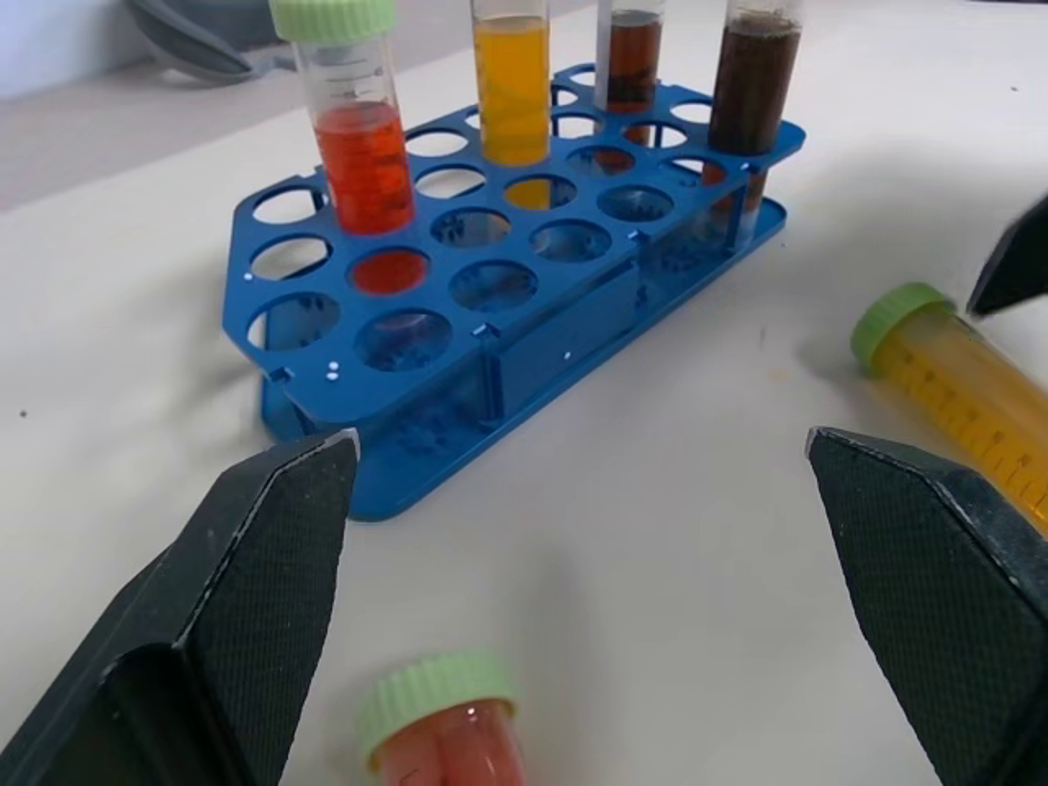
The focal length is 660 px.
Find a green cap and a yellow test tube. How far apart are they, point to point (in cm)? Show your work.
Green cap: pixel (438, 683), depth ≈ 13.7 cm
Yellow test tube: pixel (911, 343), depth ≈ 21.0 cm
Difference in the image plane ≈ 16.4 cm
Depth difference = 21.0 − 13.7 = 7.3 cm
Distance = √(difference in the image plane² + depth difference²) = √(16.4² + 7.3²) = 18.0 cm
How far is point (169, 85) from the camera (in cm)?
48.4
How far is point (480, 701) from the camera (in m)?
0.136
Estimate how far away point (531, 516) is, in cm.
19.6
